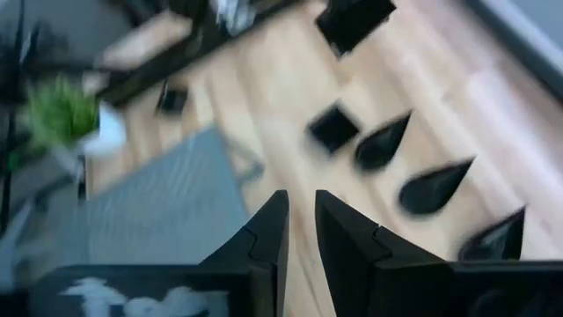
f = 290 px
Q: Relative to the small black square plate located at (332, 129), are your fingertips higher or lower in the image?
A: lower
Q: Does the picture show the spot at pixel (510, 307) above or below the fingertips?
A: below
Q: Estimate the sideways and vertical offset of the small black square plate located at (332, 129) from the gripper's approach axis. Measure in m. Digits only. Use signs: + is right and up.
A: (0.065, -0.051)
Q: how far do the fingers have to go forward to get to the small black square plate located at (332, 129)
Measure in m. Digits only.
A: 0.301
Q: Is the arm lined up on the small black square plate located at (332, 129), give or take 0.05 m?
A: no
